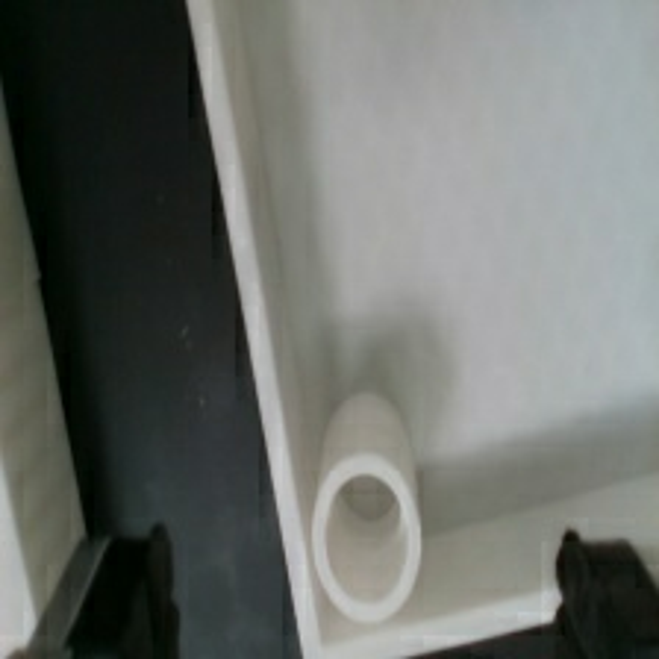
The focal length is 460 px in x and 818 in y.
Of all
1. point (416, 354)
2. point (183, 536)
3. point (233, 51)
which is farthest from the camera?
point (183, 536)

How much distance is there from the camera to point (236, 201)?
124mm

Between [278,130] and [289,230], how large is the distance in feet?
0.06

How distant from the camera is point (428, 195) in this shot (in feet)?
0.48

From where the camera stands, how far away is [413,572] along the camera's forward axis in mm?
138

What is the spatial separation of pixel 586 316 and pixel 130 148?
0.15 meters

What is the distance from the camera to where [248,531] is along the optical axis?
0.574 feet

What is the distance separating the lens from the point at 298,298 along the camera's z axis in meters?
0.15

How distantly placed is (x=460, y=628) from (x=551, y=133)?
87 millimetres

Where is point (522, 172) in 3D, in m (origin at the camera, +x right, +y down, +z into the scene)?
(0.057, -0.026, 0.142)

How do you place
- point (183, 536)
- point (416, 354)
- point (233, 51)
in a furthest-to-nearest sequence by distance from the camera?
point (183, 536), point (416, 354), point (233, 51)

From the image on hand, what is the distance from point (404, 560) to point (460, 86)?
82 millimetres

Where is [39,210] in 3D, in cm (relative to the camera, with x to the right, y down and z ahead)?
(-10.0, -2.2, 15.9)

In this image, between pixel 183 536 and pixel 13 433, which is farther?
pixel 183 536

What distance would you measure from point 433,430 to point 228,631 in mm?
93

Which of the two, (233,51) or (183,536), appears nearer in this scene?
(233,51)

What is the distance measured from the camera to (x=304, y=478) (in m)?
0.14

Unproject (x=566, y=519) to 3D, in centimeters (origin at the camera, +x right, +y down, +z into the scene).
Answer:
(7.7, 3.6, 15.4)

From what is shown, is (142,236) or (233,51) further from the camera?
(142,236)

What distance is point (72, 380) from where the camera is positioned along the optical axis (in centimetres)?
16.9

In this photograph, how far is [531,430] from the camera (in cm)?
15.5

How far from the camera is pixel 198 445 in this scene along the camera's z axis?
170 mm

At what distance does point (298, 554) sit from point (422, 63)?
90 mm
